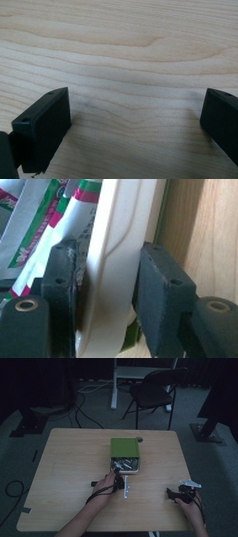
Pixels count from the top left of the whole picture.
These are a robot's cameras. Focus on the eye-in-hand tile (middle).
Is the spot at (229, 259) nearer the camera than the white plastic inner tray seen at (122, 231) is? No.
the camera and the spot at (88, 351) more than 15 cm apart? No.
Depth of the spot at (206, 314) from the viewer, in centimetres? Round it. About 7 cm.
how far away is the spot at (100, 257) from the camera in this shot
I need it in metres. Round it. About 0.08 m.
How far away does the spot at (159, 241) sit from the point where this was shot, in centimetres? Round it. About 15 cm.
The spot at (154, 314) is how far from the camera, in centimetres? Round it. About 8 cm.
